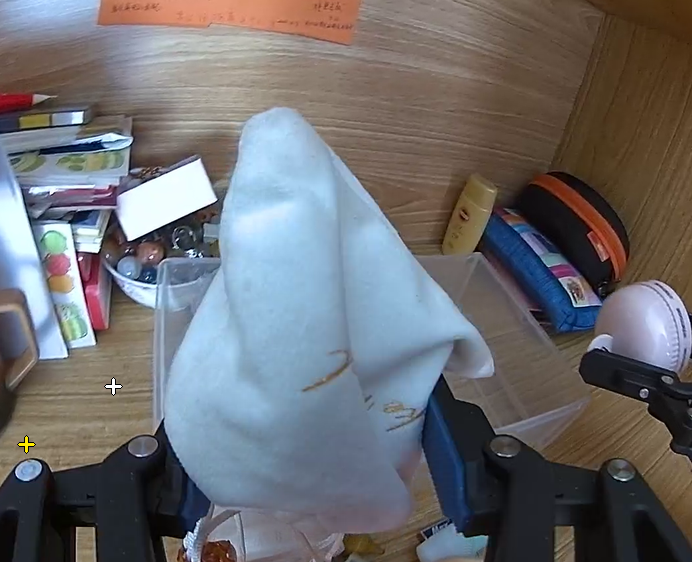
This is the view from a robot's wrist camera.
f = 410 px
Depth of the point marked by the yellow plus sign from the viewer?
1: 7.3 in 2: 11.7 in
1
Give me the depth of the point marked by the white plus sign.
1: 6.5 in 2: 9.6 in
2
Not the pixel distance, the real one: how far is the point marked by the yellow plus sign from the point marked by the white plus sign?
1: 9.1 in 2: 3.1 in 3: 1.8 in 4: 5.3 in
2
